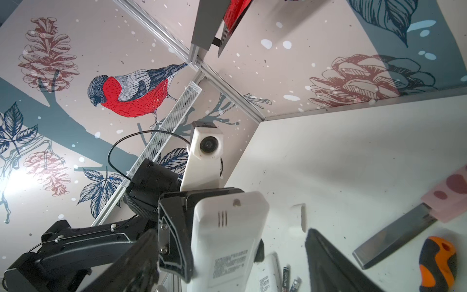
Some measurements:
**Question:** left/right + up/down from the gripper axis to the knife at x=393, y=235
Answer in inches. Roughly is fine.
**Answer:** right by 8 inches / down by 4 inches

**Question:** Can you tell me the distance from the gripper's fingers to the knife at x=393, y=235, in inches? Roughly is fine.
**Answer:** 10 inches

